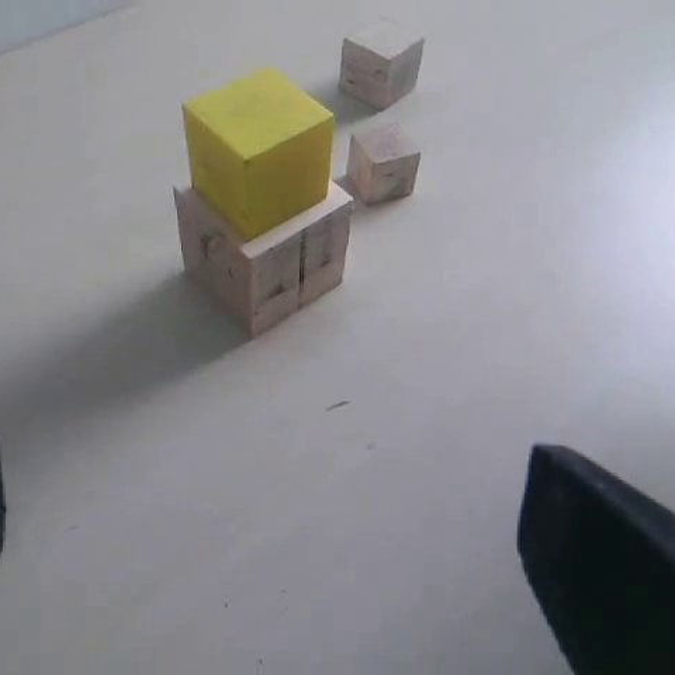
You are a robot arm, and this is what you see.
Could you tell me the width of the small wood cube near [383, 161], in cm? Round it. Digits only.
6

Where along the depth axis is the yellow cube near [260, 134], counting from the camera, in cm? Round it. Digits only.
36

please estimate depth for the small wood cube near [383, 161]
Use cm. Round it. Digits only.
50

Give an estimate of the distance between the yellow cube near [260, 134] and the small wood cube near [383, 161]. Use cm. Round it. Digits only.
16

